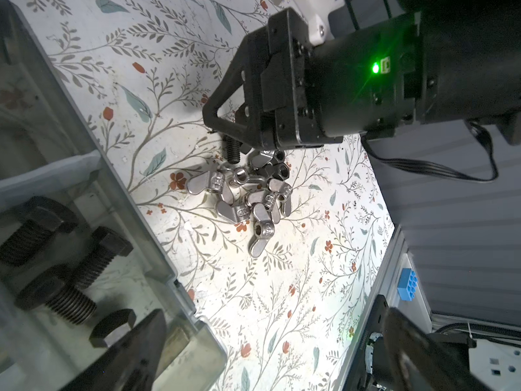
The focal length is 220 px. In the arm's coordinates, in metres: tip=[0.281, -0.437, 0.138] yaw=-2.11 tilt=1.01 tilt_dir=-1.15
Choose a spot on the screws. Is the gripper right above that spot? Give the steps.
Screws: pixel (32, 234)
Where the gripper would land: (196, 303)
Error right in the image ≈ -0.086 m
Error up in the image ≈ 0.038 m
Image right, in the arm's axes = (cos(yaw), sin(yaw)) = (cos(-2.11), sin(-2.11)) = (-0.513, -0.858)
Image up, in the arm's axes = (-sin(yaw), cos(yaw)) = (0.858, -0.513)
Move = error right × image right + error up × image up = -0.086 × (-0.513, -0.858) + 0.038 × (0.858, -0.513) = (0.077, 0.054) m
Goal = tip + move = (0.281, -0.437) + (0.077, 0.054) = (0.358, -0.383) m
Length of the move = √(0.077² + 0.054²) = 0.094 m
Lined up (within 0.02 m)? 0.094 ≥ 0.02, so no
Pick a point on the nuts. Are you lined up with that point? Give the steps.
Nuts: pixel (238, 211)
Where the gripper would land: (196, 303)
Error right in the image ≈ 0.048 m
Error up in the image ≈ 0.070 m
Image right, in the arm's axes = (cos(yaw), sin(yaw)) = (cos(-2.11), sin(-2.11)) = (-0.513, -0.858)
Image up, in the arm's axes = (-sin(yaw), cos(yaw)) = (0.858, -0.513)
Move = error right × image right + error up × image up = 0.048 × (-0.513, -0.858) + 0.070 × (0.858, -0.513) = (0.035, -0.077) m
Goal = tip + move = (0.281, -0.437) + (0.035, -0.077) = (0.316, -0.514) m
Length of the move = √(0.035² + (-0.077)²) = 0.085 m
Lined up (within 0.02 m)? 0.085 ≥ 0.02, so no
